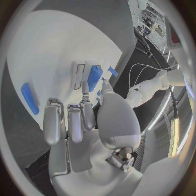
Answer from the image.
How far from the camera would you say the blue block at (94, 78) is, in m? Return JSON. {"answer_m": 0.135}
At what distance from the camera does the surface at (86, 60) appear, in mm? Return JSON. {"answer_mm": 117}
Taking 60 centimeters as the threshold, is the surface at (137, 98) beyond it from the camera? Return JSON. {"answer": false}
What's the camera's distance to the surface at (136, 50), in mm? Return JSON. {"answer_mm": 453}
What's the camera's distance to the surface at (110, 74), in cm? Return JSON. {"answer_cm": 29.8}
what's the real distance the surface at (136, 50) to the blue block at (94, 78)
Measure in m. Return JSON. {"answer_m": 0.713}
